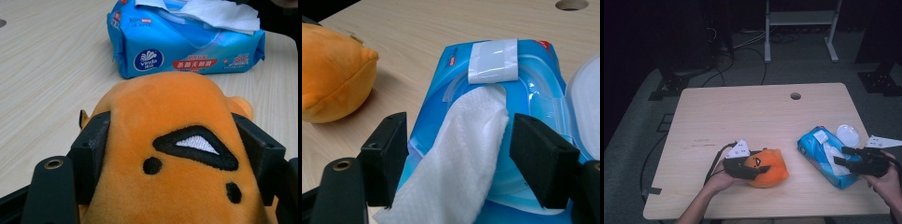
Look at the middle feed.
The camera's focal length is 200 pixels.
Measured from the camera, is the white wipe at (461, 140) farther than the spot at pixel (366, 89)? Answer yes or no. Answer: No
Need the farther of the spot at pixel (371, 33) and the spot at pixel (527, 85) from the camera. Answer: That's the spot at pixel (371, 33).
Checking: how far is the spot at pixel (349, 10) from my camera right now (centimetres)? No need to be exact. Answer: 56 cm from the camera.
